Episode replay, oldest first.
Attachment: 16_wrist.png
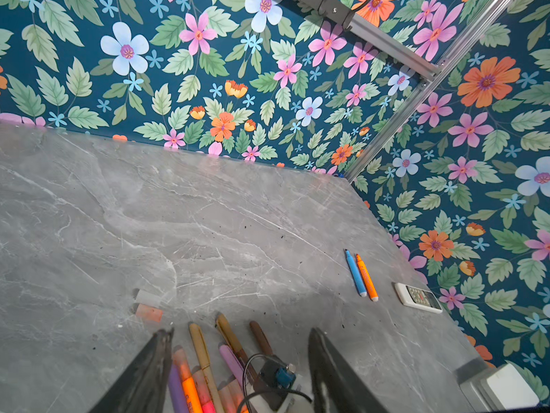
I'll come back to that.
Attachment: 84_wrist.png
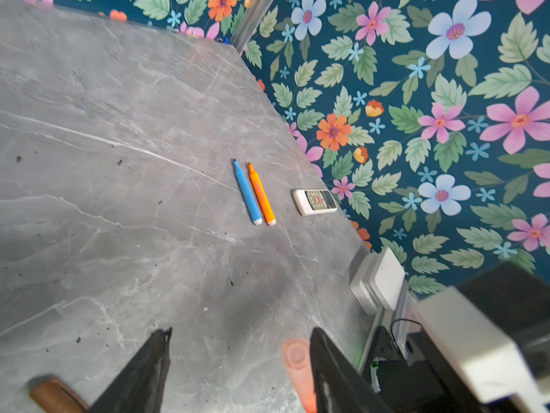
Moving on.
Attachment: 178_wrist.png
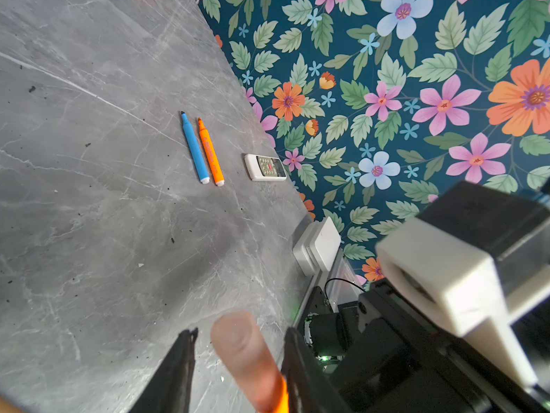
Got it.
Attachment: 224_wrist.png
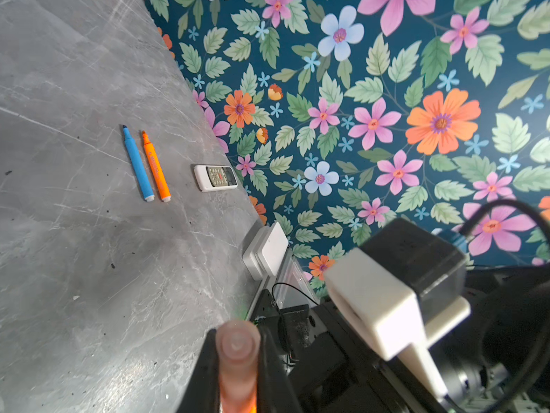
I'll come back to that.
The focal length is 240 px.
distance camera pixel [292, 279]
Roughly 68.2 cm
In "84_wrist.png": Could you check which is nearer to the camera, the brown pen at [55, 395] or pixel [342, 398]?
Pixel [342, 398]
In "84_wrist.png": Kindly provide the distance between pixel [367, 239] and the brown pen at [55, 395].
Roughly 69.1 cm
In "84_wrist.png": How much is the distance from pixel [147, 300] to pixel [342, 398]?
Roughly 23.5 cm
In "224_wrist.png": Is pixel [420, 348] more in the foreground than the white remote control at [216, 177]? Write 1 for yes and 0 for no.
1
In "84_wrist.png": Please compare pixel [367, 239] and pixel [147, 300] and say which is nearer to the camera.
Pixel [147, 300]
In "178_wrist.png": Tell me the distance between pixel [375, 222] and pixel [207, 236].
Roughly 48.5 cm
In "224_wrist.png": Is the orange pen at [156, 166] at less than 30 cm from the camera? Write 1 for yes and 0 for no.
0
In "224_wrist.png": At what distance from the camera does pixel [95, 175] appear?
Roughly 28.8 cm
